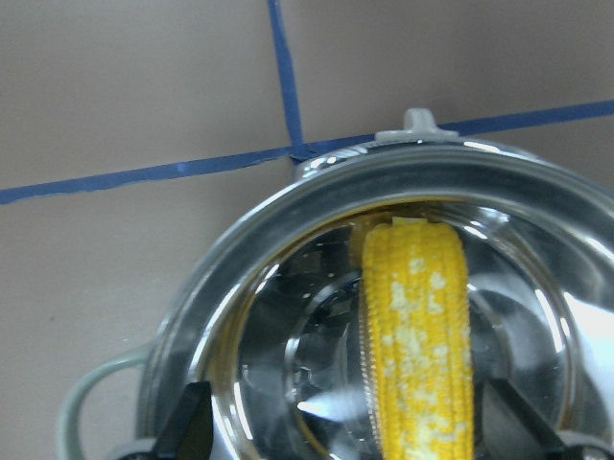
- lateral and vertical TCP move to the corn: 1.3 in right, then 1.5 in up
